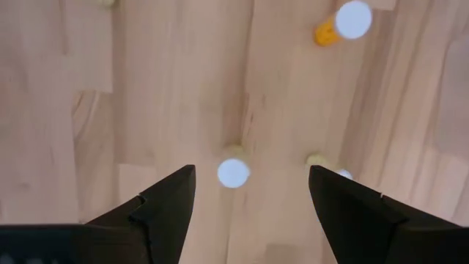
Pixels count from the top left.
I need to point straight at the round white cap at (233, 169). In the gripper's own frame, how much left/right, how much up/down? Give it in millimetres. Left by 12 millimetres, down by 40 millimetres
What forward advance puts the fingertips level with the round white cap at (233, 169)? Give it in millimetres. Approx. 76 millimetres
